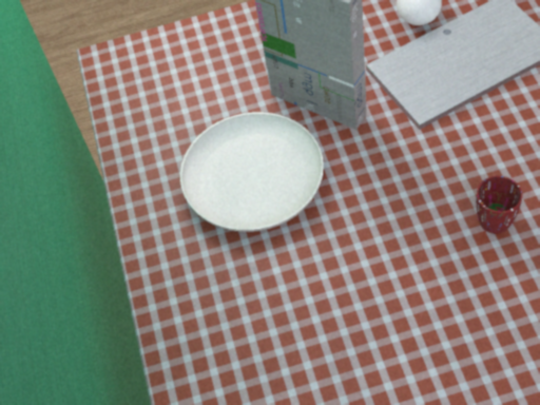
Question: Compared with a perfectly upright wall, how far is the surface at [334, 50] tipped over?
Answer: approx. 0°

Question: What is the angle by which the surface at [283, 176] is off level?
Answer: approx. 0°

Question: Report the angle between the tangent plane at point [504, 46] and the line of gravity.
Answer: approx. 90°

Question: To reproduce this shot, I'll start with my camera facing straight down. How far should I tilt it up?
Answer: approx. 34°

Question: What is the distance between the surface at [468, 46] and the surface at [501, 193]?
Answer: approx. 23.3 cm

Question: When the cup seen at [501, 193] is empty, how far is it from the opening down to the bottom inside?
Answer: approx. 4.9 cm

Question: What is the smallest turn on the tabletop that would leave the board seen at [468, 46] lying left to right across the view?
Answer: approx. 29°

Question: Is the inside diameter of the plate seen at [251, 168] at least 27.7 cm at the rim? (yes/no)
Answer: no

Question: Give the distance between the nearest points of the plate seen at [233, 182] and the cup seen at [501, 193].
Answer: approx. 17.4 cm

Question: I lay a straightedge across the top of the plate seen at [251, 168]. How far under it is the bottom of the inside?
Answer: approx. 1.7 cm

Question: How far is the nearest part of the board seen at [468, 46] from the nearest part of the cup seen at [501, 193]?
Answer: approx. 13.0 cm

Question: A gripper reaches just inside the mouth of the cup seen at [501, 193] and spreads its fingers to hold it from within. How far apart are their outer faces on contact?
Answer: approx. 4.4 cm

